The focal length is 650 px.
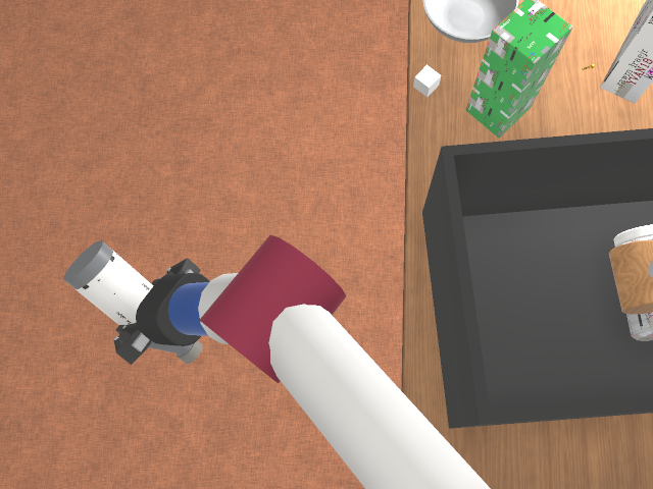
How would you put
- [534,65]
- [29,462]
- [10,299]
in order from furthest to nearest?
[10,299], [29,462], [534,65]

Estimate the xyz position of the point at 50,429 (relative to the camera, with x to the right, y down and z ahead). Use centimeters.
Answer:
(-70.5, 47.3, 167.2)

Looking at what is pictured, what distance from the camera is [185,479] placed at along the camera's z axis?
63.89 inches

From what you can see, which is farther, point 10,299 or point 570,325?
point 10,299

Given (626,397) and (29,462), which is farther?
(29,462)

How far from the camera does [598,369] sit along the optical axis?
86.3 centimetres

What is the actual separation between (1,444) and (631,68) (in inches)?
64.73

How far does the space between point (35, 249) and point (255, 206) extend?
2.038ft

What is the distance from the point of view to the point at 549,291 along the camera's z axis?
0.896 metres

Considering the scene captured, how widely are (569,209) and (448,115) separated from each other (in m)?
0.223

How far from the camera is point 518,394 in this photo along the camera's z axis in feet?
2.815

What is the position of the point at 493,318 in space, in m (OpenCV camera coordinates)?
(0.226, 0.100, 0.888)

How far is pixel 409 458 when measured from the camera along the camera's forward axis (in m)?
0.440

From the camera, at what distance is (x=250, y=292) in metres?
0.525

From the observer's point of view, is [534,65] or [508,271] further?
[508,271]

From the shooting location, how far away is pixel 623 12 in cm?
102.0

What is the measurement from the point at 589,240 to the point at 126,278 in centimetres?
62.0

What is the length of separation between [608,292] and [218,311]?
0.596 metres

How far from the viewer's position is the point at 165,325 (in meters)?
0.650

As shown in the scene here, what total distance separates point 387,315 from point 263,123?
66.0 cm

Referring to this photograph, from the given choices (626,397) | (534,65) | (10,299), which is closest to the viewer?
(534,65)

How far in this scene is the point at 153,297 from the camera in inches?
26.56

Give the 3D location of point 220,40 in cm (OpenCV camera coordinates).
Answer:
(-32.0, -61.9, 198.3)
